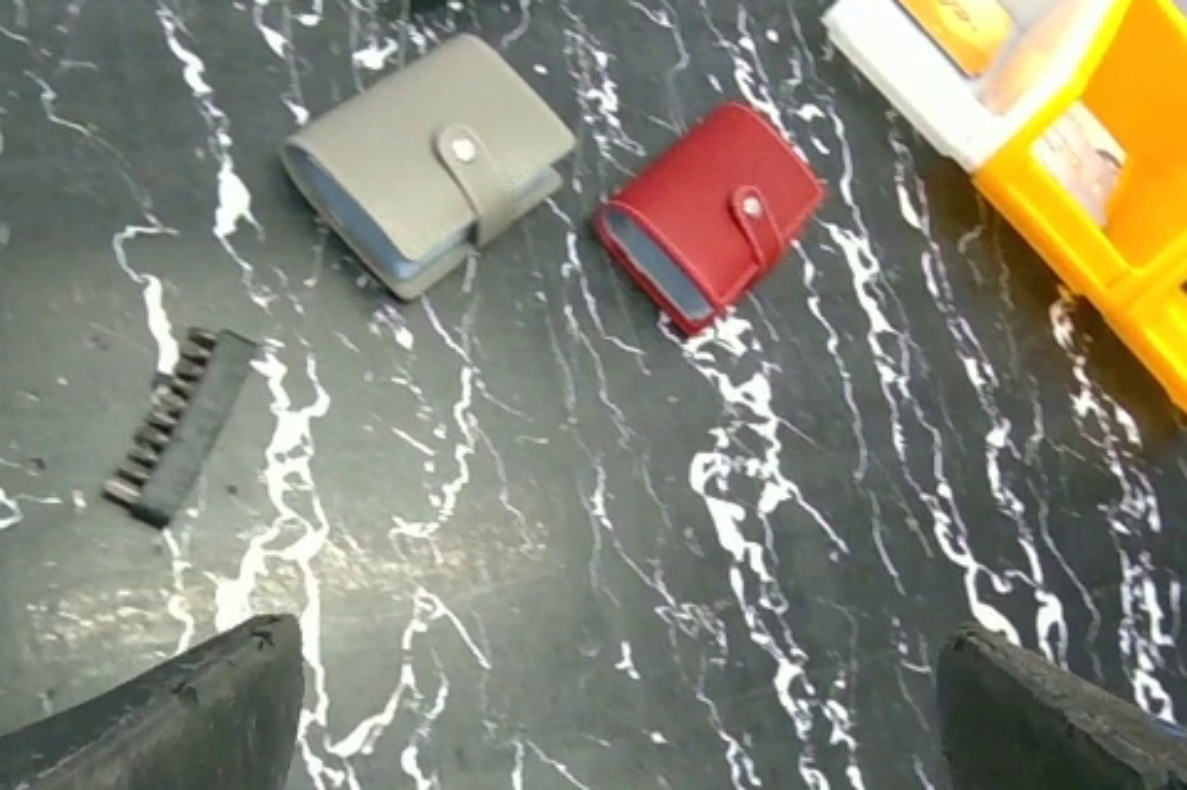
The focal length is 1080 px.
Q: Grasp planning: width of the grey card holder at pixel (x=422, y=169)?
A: 10.6 cm
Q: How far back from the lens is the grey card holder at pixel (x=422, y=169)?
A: 42.9 cm
